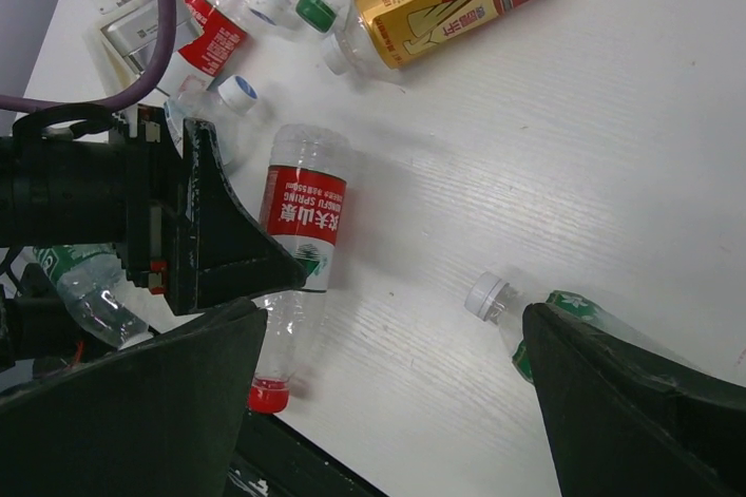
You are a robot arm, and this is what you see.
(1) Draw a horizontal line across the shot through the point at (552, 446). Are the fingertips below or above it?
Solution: above
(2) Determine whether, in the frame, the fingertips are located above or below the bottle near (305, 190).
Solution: below
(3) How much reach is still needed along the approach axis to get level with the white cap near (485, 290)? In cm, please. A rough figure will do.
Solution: 9
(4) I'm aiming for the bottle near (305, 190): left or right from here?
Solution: left
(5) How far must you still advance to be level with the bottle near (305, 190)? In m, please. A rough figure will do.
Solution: 0.17
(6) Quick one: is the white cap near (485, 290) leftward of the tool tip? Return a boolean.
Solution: false
